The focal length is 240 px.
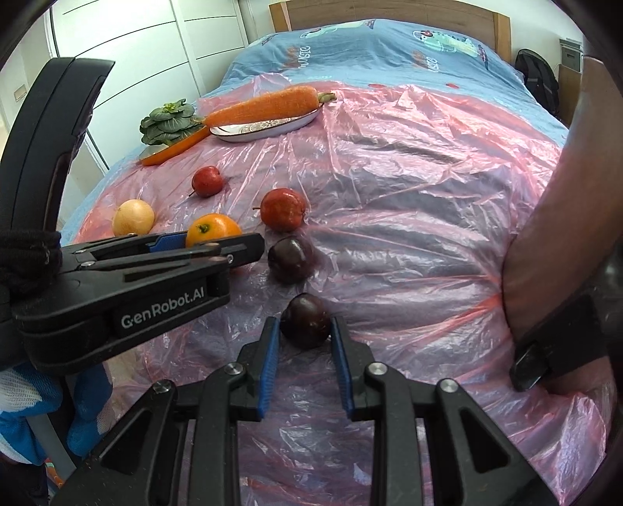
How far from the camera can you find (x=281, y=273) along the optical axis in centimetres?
14.5

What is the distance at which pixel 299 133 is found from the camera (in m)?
0.27

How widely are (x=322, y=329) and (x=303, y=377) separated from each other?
0.03m

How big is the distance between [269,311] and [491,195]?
0.19m

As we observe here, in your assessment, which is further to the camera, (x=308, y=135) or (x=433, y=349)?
(x=308, y=135)

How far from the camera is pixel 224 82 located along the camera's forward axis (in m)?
0.85

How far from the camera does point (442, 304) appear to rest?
115 millimetres

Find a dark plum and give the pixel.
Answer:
(305, 331)

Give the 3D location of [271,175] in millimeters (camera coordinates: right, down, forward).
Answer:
(-30, -80, 211)

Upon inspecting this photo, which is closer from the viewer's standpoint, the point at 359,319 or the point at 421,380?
the point at 421,380

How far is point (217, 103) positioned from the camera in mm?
437

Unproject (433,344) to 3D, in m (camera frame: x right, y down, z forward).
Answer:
(0.066, 0.042, 0.104)

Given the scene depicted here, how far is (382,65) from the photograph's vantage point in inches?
23.95

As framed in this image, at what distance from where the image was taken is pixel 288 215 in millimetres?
160

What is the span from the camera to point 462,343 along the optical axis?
0.327 feet

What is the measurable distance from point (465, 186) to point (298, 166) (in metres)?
0.15

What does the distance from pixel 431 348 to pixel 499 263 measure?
0.289 feet

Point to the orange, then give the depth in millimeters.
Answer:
[212, 229], 137 millimeters

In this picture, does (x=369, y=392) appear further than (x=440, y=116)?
No
